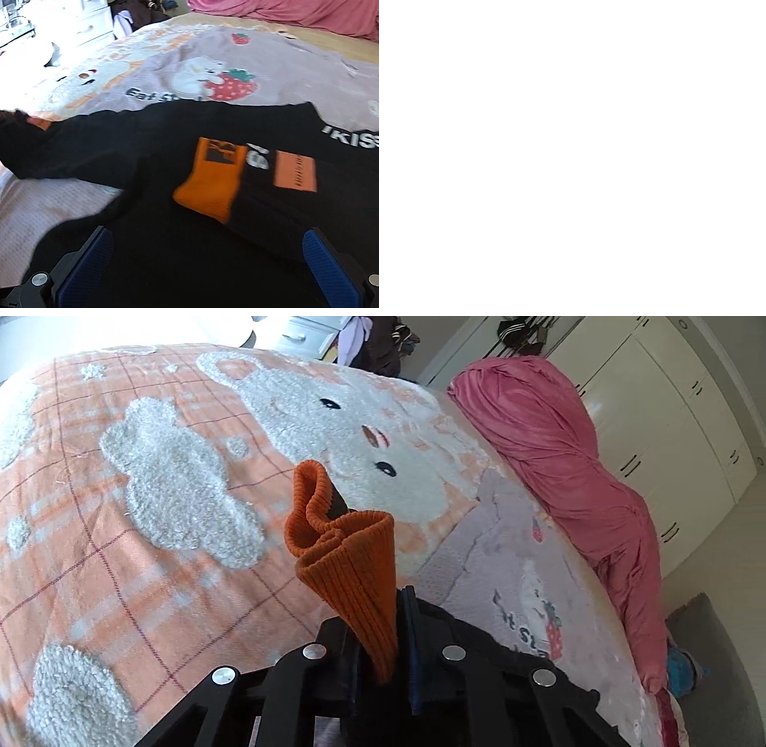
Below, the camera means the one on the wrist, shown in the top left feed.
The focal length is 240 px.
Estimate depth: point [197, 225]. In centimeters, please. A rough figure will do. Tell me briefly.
From the lens, point [197, 225] is about 19 cm away.

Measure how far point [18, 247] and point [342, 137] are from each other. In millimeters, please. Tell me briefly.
Point [18, 247] and point [342, 137] are 393 mm apart.

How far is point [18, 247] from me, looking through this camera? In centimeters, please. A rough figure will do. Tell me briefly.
The depth of point [18, 247] is 18 cm.

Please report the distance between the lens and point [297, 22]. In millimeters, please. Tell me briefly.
Point [297, 22] appears at a camera distance of 845 mm.

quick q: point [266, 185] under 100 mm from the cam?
No.

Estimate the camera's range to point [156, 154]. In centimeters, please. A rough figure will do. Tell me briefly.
Point [156, 154] appears at a camera distance of 24 cm.

